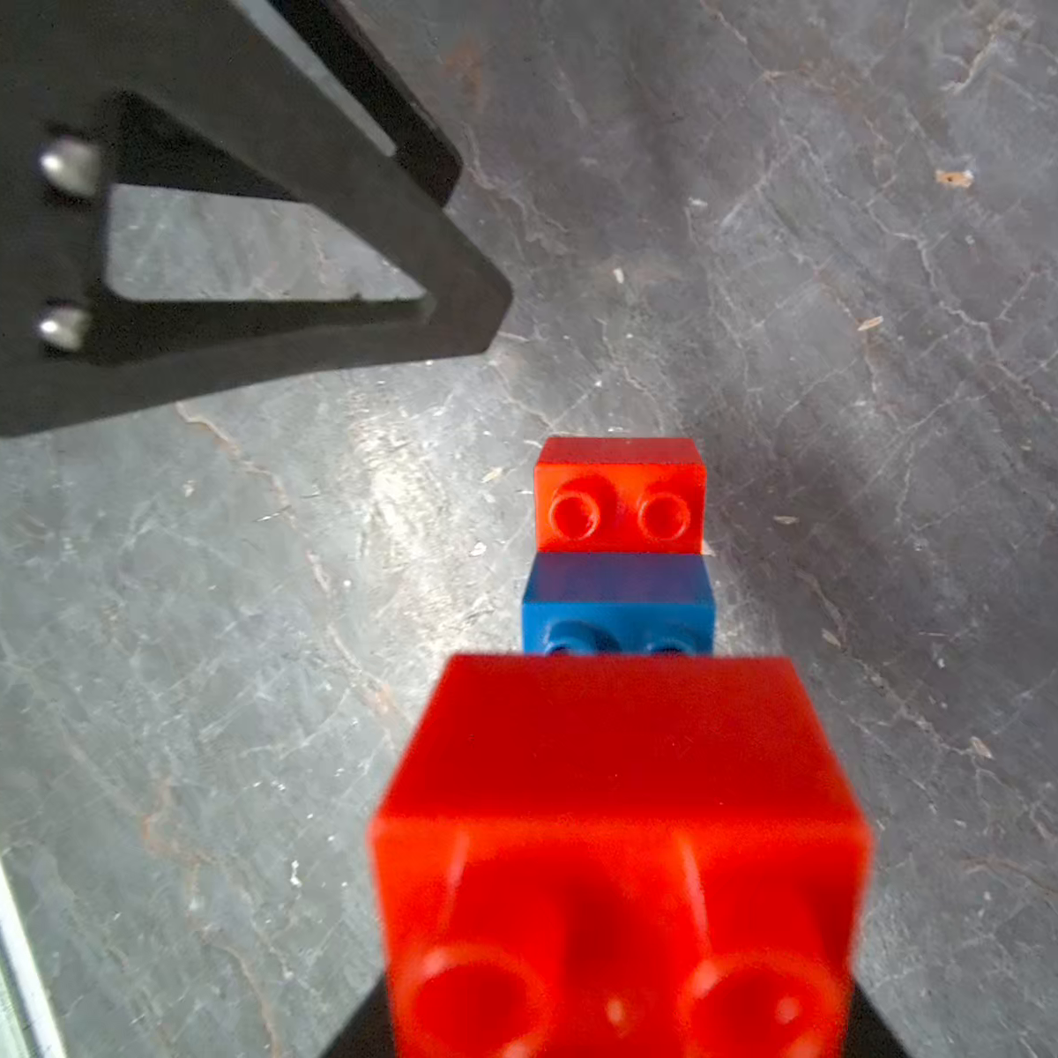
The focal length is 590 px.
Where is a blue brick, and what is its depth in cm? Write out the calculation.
Pixel: (601, 604)
Endpoints: (523, 602), (714, 604)
Size in the image = √((714 − 523)² + (604 − 602)²) = 191 px
True size ≈ 3.1 cm
Depth = focal length × true size / size in the image = 590 × 3.1 / 191 = 9.6 cm
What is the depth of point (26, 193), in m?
0.07
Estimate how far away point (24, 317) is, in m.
0.07
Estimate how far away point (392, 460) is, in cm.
18.5
